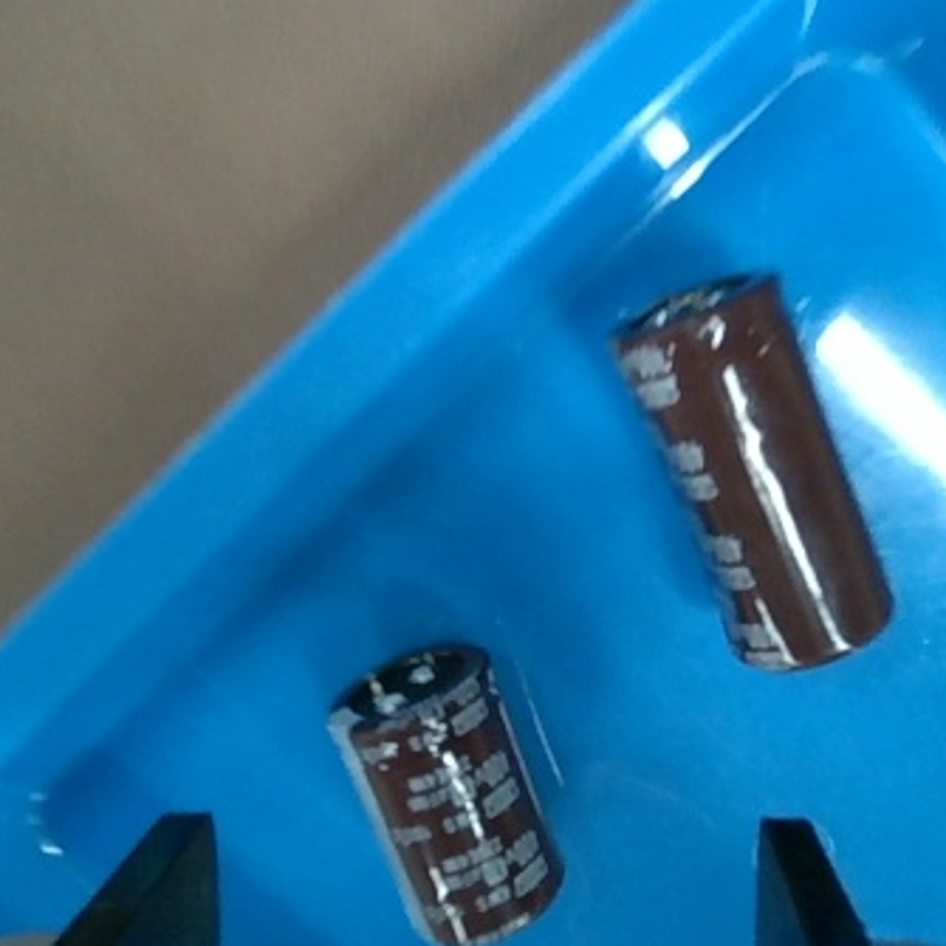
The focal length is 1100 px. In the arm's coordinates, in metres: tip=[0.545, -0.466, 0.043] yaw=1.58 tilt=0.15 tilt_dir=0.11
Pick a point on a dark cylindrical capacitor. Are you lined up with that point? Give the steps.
Dark cylindrical capacitor: at (710, 360)
Spot straight below the gripper: (491, 806)
Gap right in the image ≈ 0.036 m
Gap up in the image ≈ 0.077 m
Image right, in the arm's axes = (cos(yaw), sin(yaw)) = (cos(1.58), sin(1.58)) = (-0.009, 1.000)
Image up, in the arm's axes = (-sin(yaw), cos(yaw)) = (-1.000, -0.009)
Move = gap right × image right + gap up × image up = 0.036 × (-0.009, 1.000) + 0.077 × (-1.000, -0.009) = (-0.077, 0.035) m
Target = tip + move = (0.545, -0.466) + (-0.077, 0.035) = (0.468, -0.431) m
Distance to move = √((-0.077)² + 0.035²) = 0.085 m
Lined up (within 0.02 m)? 0.085 ≥ 0.02, so no
